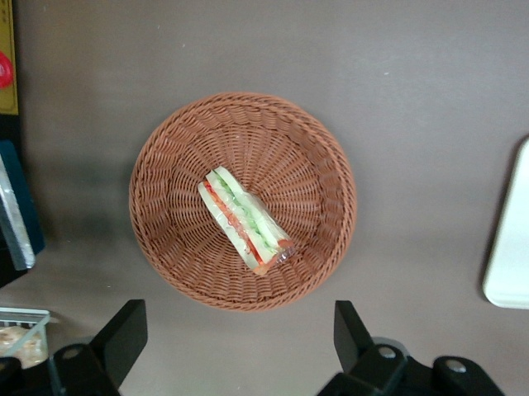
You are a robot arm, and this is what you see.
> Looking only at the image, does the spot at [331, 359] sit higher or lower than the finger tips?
lower
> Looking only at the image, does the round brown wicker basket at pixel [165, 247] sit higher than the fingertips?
yes
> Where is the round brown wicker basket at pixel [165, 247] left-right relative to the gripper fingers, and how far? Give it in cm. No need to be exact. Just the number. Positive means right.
-13
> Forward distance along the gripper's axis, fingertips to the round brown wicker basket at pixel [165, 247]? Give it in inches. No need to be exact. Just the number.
11
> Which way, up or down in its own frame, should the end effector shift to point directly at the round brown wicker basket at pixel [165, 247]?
down
